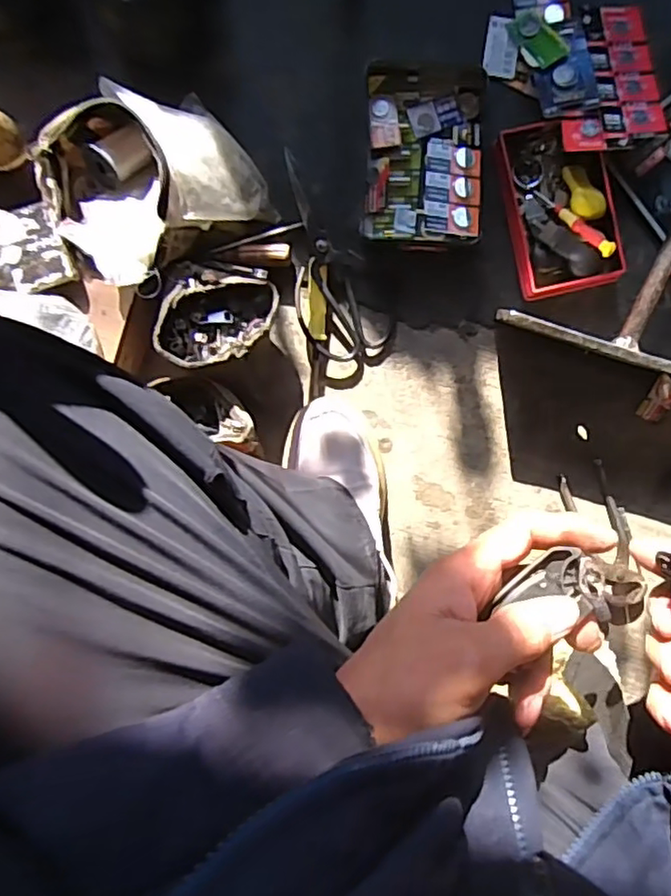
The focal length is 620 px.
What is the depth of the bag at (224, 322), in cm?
57.8
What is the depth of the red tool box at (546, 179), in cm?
60.6
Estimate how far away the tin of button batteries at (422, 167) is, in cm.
60.1
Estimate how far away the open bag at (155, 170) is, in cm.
55.0
